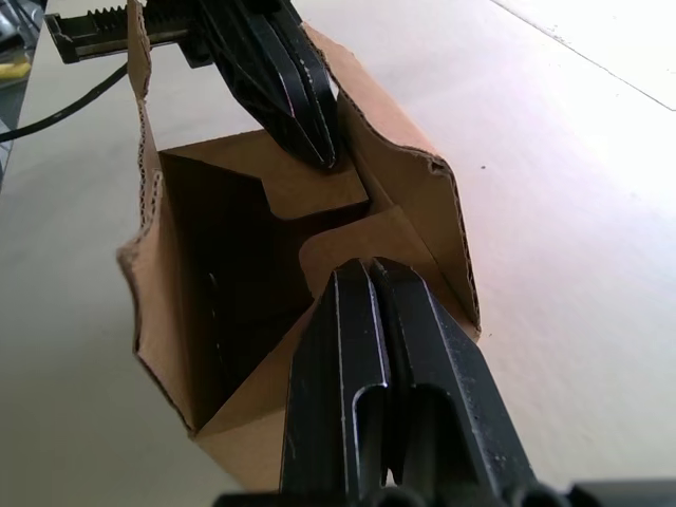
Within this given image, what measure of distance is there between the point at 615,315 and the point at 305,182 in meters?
0.12

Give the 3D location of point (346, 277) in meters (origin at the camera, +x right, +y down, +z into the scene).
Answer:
(0.001, 0.005, 0.084)

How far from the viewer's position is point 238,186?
5.73 inches

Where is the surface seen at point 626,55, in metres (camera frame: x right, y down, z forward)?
(0.181, -0.128, 0.260)

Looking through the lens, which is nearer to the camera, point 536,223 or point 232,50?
point 232,50

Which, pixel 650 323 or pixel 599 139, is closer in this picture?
pixel 650 323

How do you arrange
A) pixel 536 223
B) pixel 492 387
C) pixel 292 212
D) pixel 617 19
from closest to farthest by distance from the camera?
pixel 492 387 → pixel 292 212 → pixel 536 223 → pixel 617 19

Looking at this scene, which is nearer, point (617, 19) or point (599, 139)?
point (599, 139)

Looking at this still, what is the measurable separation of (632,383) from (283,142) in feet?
0.46

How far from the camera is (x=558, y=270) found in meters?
0.17

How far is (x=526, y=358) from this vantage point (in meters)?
0.15

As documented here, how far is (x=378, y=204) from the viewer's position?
0.12m

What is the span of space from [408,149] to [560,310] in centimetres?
10.8

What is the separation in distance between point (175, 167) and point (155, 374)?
0.09 m

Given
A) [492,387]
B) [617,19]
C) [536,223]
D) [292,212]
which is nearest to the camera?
[492,387]

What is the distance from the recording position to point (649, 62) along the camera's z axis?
25.2 centimetres

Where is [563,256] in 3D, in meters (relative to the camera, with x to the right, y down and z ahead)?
(0.093, 0.000, 0.173)

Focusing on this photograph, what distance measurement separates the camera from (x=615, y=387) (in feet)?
0.45

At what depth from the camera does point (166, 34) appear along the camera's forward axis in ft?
0.49

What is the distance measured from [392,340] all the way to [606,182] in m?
0.18

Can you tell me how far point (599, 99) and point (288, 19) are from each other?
0.20 metres

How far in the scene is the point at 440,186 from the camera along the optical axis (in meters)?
0.09

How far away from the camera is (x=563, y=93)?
9.62 inches
